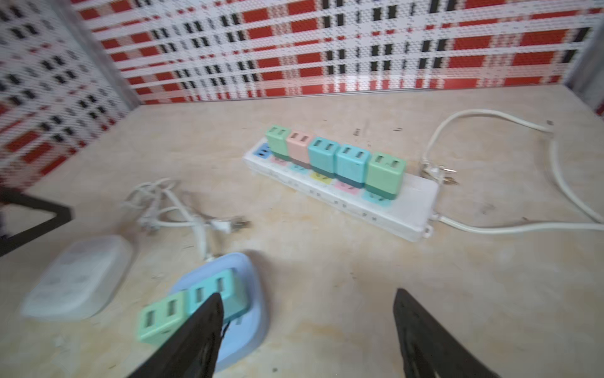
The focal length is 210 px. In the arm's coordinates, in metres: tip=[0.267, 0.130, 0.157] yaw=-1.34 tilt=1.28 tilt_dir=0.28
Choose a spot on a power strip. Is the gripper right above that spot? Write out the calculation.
Power strip: pixel (401, 215)
Going straight down, the gripper lands at: (332, 367)
Gap right in the image ≈ 0.096 m
Gap up in the image ≈ 0.126 m
Image right, in the arm's axes = (cos(yaw), sin(yaw)) = (cos(-1.34), sin(-1.34)) = (0.229, -0.973)
Image up, in the arm's axes = (-sin(yaw), cos(yaw)) = (0.973, 0.229)
Move = gap right × image right + gap up × image up = 0.096 × (0.229, -0.973) + 0.126 × (0.973, 0.229) = (0.145, -0.065) m
Target = tip + move = (0.267, 0.130) + (0.145, -0.065) = (0.412, 0.065) m
Distance to move = √(0.145² + (-0.065)²) = 0.159 m
Lined up (within 0.02 m)? 0.159 ≥ 0.02, so no
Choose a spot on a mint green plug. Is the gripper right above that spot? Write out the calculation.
Mint green plug: pixel (384, 167)
Going straight down, the gripper lands at: (332, 367)
Gap right in the image ≈ 0.081 m
Gap up in the image ≈ 0.156 m
Image right, in the arm's axes = (cos(yaw), sin(yaw)) = (cos(-1.34), sin(-1.34)) = (0.229, -0.973)
Image up, in the arm's axes = (-sin(yaw), cos(yaw)) = (0.973, 0.229)
Move = gap right × image right + gap up × image up = 0.081 × (0.229, -0.973) + 0.156 × (0.973, 0.229) = (0.170, -0.043) m
Target = tip + move = (0.267, 0.130) + (0.170, -0.043) = (0.437, 0.087) m
Distance to move = √(0.170² + (-0.043)²) = 0.175 m
Lined up (within 0.02 m)? 0.175 ≥ 0.02, so no
